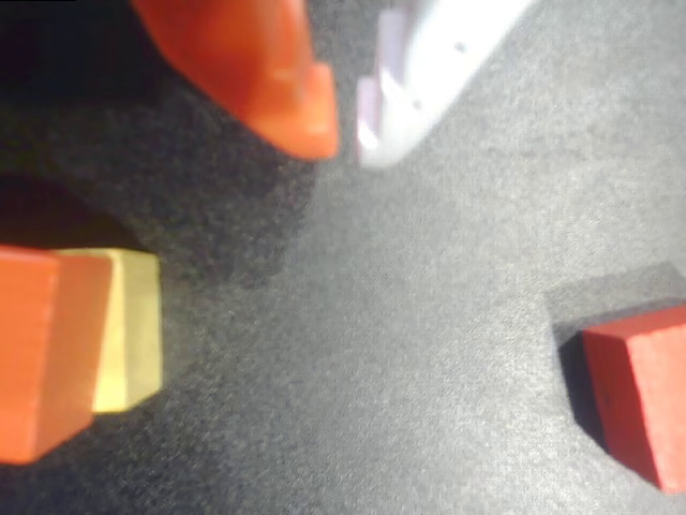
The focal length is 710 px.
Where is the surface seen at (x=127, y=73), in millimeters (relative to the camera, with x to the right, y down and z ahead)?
(-58, -44, 165)

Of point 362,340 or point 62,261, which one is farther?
point 362,340

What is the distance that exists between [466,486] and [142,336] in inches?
3.18

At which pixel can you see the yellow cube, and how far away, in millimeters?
[127, 327], 134 millimeters

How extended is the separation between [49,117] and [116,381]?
73 millimetres

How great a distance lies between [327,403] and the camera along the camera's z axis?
162 millimetres

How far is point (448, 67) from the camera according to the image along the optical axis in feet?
0.547

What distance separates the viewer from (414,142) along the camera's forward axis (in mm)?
166

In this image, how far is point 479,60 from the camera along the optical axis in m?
0.167

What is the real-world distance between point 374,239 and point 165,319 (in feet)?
0.171

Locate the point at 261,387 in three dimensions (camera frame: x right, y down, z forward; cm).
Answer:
(-2.5, 3.1, 16.2)

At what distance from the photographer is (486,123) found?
0.545ft

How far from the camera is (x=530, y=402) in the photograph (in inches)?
6.39

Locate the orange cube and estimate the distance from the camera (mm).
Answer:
[38,349], 103 mm

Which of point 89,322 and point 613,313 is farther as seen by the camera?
point 613,313

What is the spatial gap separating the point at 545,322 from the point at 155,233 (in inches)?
3.68

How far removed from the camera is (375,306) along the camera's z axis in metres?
0.163

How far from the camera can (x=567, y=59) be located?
0.550 feet
